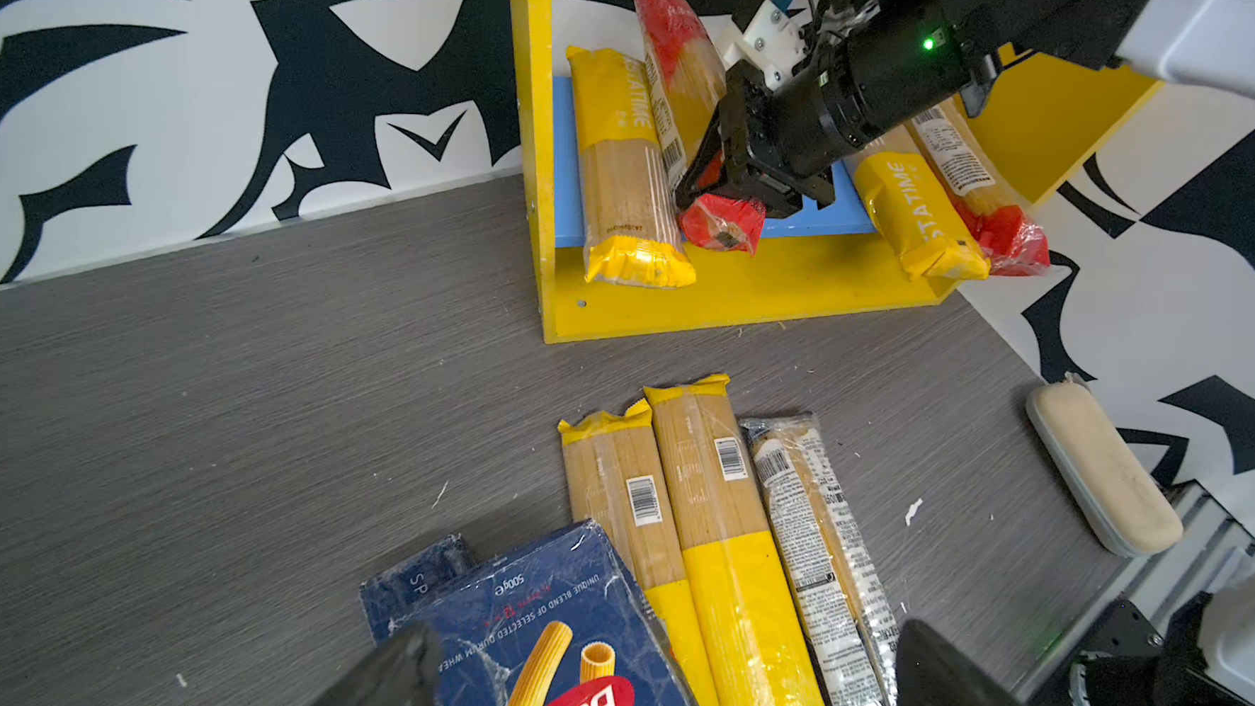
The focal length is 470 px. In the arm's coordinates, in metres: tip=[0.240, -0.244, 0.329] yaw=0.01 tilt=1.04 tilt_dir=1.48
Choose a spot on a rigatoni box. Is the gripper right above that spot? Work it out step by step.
Rigatoni box: at (574, 680)
Where the gripper would land: (590, 689)
Gap right in the image: about -0.010 m
Gap up in the image: about 0.005 m
Image right, in the arm's axes = (cos(yaw), sin(yaw)) = (cos(0.01), sin(0.01)) = (1.000, 0.010)
Image up, in the arm's axes = (-sin(yaw), cos(yaw)) = (-0.010, 1.000)
Move = gap right * image right + gap up * image up = -0.010 * (1.000, 0.010) + 0.005 * (-0.010, 1.000) = (-0.010, 0.005) m
Goal = tip + move = (0.240, -0.244) + (-0.010, 0.005) = (0.230, -0.239) m
Distance to move = sqrt((-0.010)^2 + 0.005^2) = 0.011 m
Lined up (within 0.02 m)? 0.011 < 0.02, so yes
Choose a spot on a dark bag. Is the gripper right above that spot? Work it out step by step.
Dark bag: at (817, 532)
Where the gripper would land: (590, 689)
Gap right in the image: about 0.195 m
Gap up in the image: about 0.111 m
Image right, in the arm's axes = (cos(yaw), sin(yaw)) = (cos(0.01), sin(0.01)) = (1.000, 0.010)
Image up, in the arm's axes = (-sin(yaw), cos(yaw)) = (-0.010, 1.000)
Move = gap right * image right + gap up * image up = 0.195 * (1.000, 0.010) + 0.111 * (-0.010, 1.000) = (0.194, 0.113) m
Goal = tip + move = (0.240, -0.244) + (0.194, 0.113) = (0.434, -0.131) m
Distance to move = sqrt(0.194^2 + 0.113^2) = 0.225 m
Lined up (within 0.02 m)? 0.225 >= 0.02, so no
